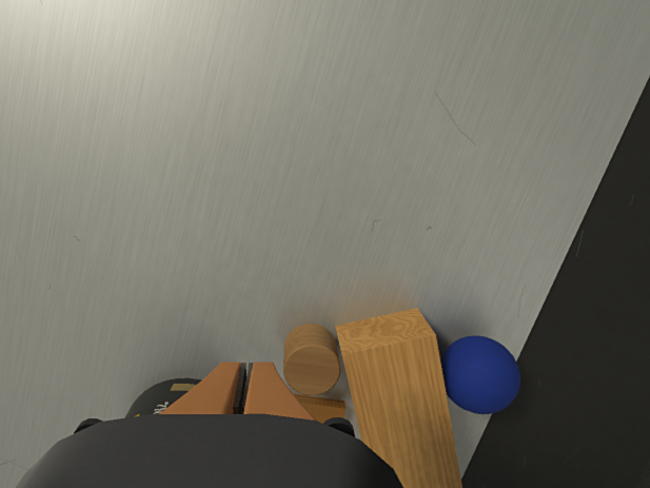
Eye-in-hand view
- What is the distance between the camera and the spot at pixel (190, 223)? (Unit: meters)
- Around 0.234 metres.
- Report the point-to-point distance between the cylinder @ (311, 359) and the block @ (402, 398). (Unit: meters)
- My estimate is 0.050 metres.
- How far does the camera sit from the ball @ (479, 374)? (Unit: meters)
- Somewhere near 0.228 metres.
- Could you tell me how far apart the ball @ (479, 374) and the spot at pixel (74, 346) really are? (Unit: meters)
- Roughly 0.218 metres in a straight line.
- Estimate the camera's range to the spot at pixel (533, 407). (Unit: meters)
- The camera is 0.280 metres from the spot at pixel (533, 407).
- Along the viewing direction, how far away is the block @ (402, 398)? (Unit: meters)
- Somewhere near 0.232 metres.
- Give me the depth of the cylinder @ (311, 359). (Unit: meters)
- I'd say 0.231 metres.
